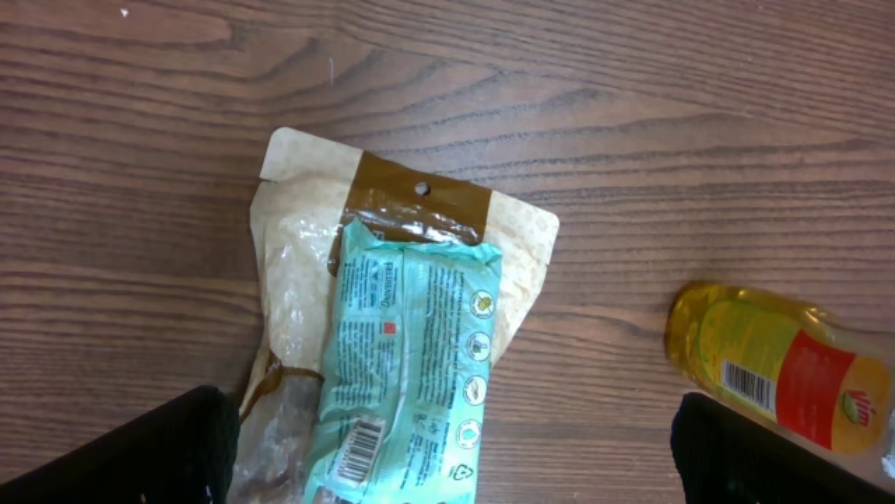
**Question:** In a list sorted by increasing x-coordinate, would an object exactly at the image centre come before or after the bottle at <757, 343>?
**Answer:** before

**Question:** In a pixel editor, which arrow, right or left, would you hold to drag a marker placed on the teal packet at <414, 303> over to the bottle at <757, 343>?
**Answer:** right

